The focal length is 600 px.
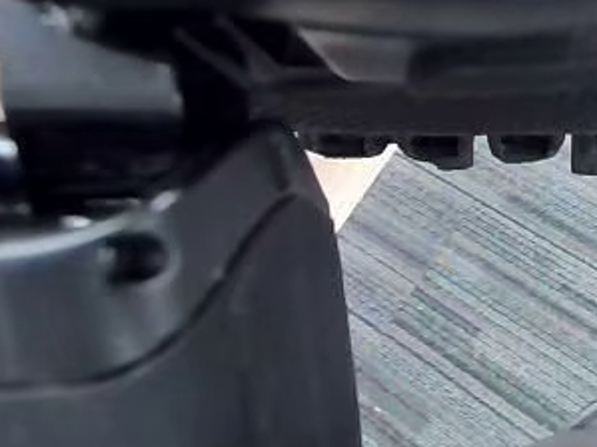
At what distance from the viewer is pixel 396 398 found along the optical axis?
644mm

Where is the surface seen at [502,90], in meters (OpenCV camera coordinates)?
(0.022, -0.015, 0.064)

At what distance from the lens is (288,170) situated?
65 millimetres

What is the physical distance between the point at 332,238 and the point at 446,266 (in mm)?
615

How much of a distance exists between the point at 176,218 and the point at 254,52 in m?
0.020

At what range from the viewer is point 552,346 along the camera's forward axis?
1.906 ft

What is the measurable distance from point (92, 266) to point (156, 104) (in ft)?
0.053

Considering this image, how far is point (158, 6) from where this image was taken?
5.3cm

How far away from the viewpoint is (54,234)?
0.046m

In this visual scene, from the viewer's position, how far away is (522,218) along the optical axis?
64.1 cm

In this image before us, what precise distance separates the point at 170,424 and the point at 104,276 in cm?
1.2

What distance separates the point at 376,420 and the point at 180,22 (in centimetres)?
64.0

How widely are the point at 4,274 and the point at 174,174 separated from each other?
0.60 inches

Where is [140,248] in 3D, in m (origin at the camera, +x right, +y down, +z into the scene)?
(-0.011, 0.002, 0.047)

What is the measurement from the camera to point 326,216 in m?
0.073

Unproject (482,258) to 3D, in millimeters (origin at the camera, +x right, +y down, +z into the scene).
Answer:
(202, 38, 648)

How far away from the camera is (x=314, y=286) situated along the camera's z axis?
0.066 metres

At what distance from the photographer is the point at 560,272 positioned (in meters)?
0.601
